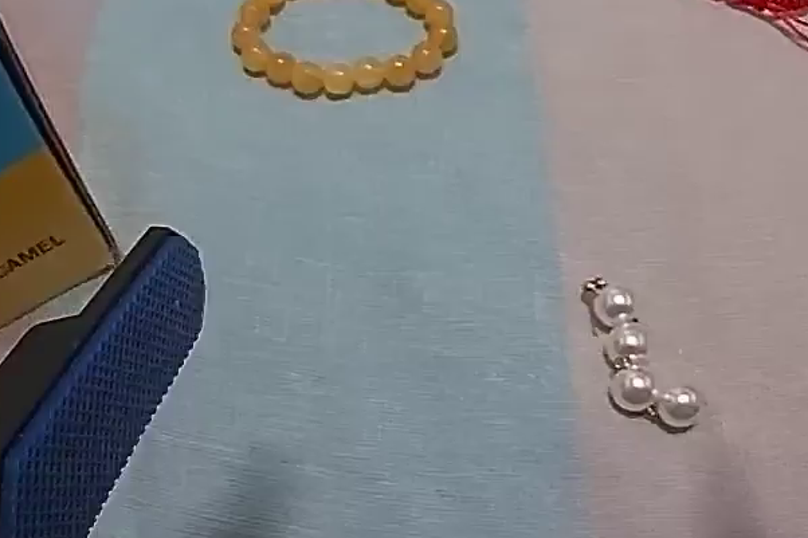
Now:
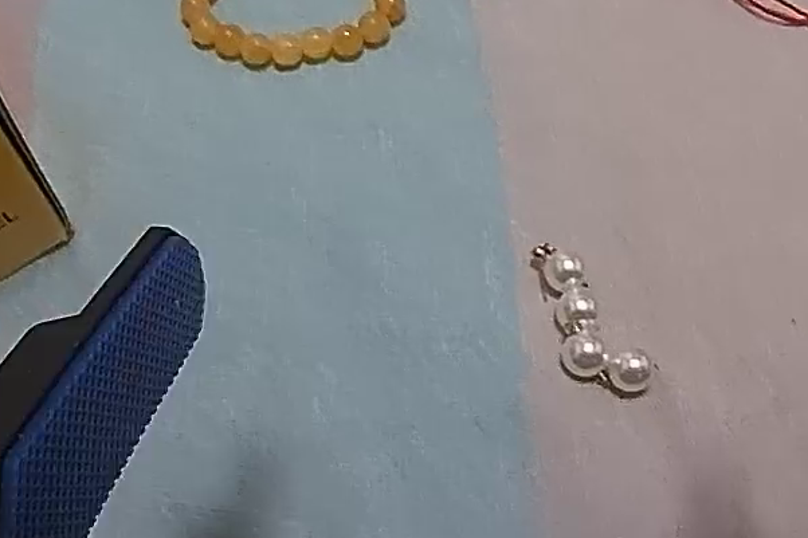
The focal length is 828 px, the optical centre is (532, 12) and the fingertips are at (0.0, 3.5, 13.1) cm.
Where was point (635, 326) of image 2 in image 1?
[684, 360]
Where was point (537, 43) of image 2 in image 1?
[590, 76]
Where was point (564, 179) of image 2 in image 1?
[615, 212]
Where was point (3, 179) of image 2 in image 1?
[52, 203]
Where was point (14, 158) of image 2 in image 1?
[63, 183]
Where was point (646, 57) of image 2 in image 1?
[698, 91]
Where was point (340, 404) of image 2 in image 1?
[386, 431]
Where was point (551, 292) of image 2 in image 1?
[601, 327]
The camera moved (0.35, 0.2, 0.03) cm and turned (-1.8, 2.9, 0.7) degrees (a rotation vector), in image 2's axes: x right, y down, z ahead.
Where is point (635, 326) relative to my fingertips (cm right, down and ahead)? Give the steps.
In image 1: (684, 360)
Lens distortion: too large to triangulate
Estimated depth: about 19.8 cm
Right of the camera: about 2.6 cm
Down from the camera: about 8.0 cm
From the fingertips = (right, down, depth) - fingertips = (2.6, 8.0, 19.8) - (0.0, 3.5, 13.1) = (2.6, 4.5, 6.7) cm
Is that point where the fingertips would close? no
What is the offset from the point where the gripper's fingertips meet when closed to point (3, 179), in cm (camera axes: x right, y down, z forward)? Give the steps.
In image 1: (52, 203)
Lens distortion: too large to triangulate
Estimated depth: about 16.7 cm
Right of the camera: about -12.7 cm
Down from the camera: about 4.0 cm
From the fingertips = (right, down, depth) - fingertips = (-12.7, 4.0, 16.7) - (0.0, 3.5, 13.1) = (-12.7, 0.5, 3.6) cm
Is that point where the fingertips would close? no
